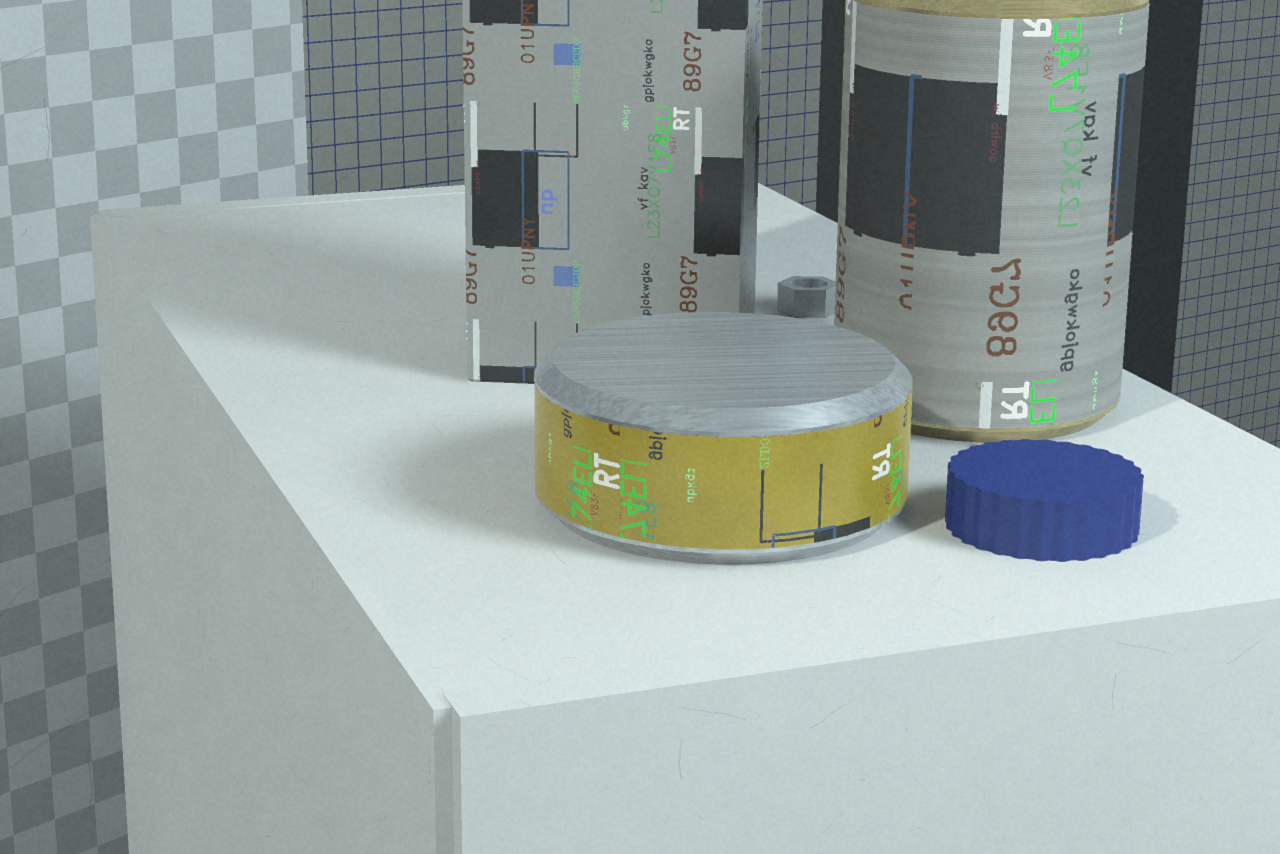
Along the viewing direction, how far away is the nut @ (806,297)? It's about 0.706 metres away.
Which is farther out, the point at (768,48) or the can @ (722,436)? It's the point at (768,48).
The cap @ (1043,500) — depth? Maybe 0.517 metres.
At what distance from the camera does the point at (1137,225) appear? 1.796 metres or so.
Estimate depth: the point at (763,78). Approximately 3.465 metres.
Camera distance of the point at (458,617)? Somewhere near 0.487 metres.
